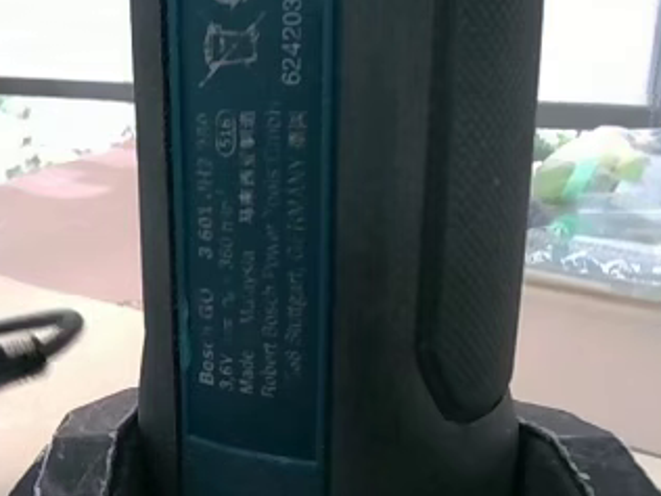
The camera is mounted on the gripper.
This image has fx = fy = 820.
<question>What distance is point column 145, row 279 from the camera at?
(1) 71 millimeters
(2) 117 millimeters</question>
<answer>(1) 71 millimeters</answer>
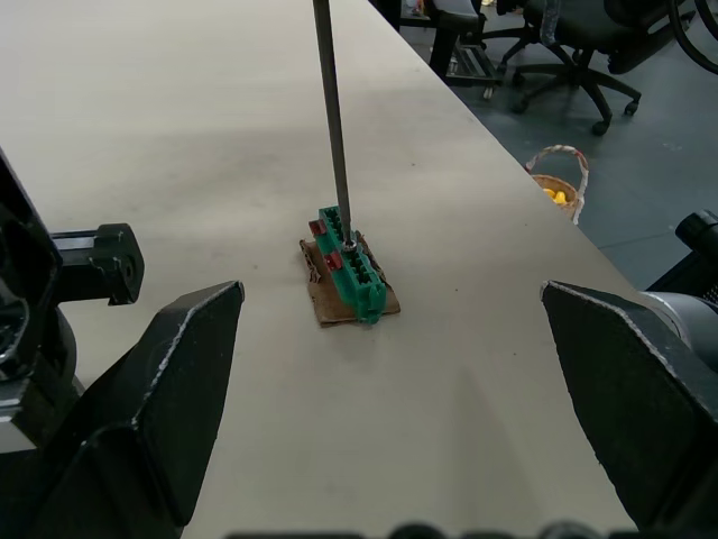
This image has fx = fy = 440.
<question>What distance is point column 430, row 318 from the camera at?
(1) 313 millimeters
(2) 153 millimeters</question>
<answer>(2) 153 millimeters</answer>
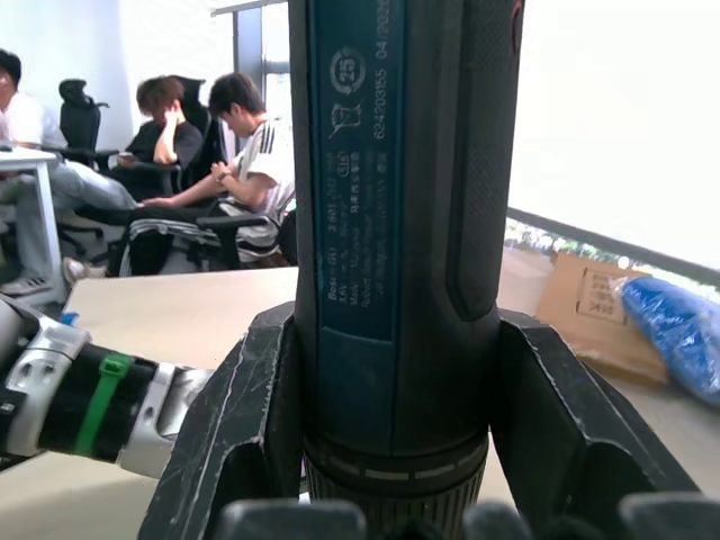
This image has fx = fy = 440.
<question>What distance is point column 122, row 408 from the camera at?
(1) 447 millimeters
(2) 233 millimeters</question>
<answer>(2) 233 millimeters</answer>
